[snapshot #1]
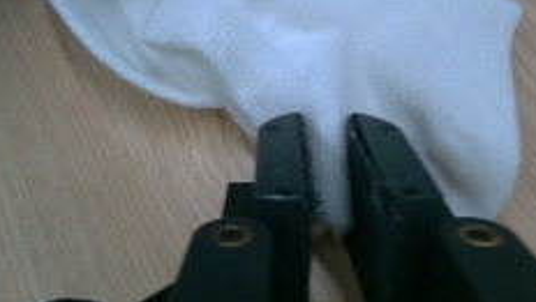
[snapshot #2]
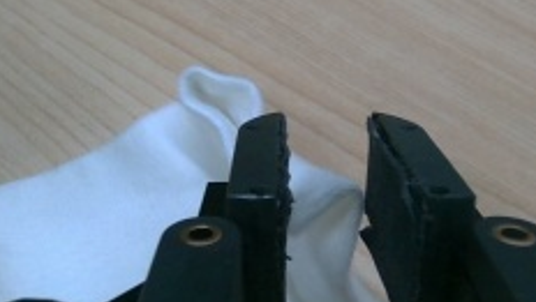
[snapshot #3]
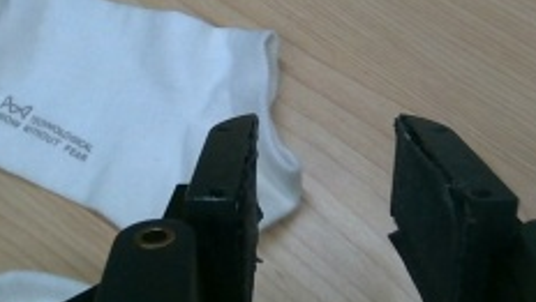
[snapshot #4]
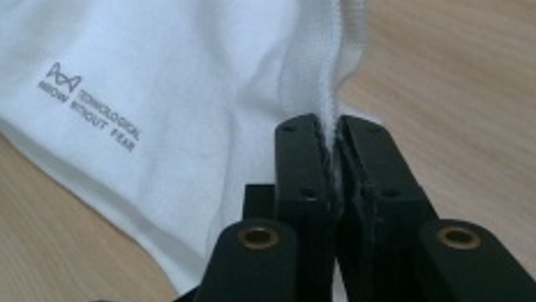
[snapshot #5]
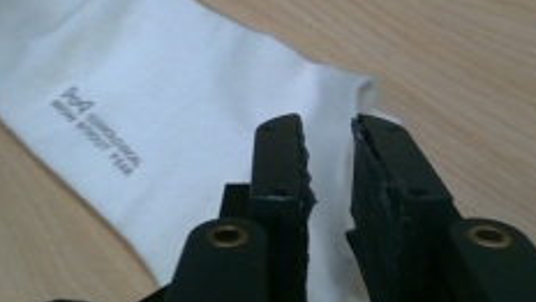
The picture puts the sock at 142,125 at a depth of 7.0 inches.
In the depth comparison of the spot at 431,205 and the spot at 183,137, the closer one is the spot at 431,205.
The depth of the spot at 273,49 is 7.3 inches.
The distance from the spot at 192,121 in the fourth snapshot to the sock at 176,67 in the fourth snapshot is 0.7 inches.
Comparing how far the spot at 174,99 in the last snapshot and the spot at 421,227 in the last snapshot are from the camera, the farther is the spot at 174,99 in the last snapshot.
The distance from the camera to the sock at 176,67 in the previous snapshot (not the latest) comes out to 5.9 inches.
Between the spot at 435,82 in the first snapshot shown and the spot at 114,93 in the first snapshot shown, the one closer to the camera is the spot at 435,82 in the first snapshot shown.
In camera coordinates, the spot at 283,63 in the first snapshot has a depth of 3.7 inches.
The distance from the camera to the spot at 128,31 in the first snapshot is 4.3 inches.
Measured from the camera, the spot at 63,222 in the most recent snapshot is 6.6 inches away.
